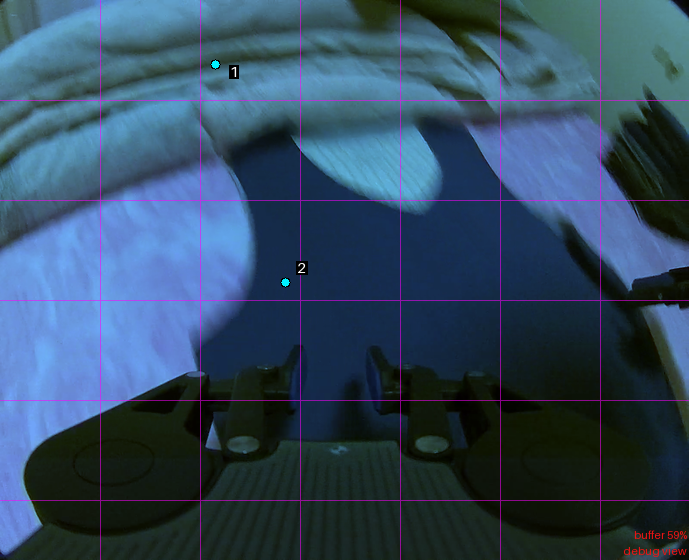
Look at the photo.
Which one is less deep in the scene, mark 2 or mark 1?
Mark 2
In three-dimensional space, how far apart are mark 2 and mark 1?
Approximately 25 cm
